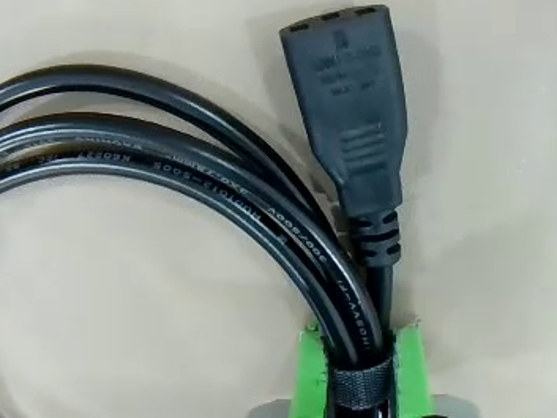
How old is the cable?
Can't tell from the photo.

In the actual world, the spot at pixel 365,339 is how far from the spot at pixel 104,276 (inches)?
2.8

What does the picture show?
A coiled black cable with a connector on its end lies on a pale surface, with bright green gripper fingers at the bottom edge.

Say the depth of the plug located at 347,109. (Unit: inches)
4.6

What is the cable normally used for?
Supplying power to electrical equipment.

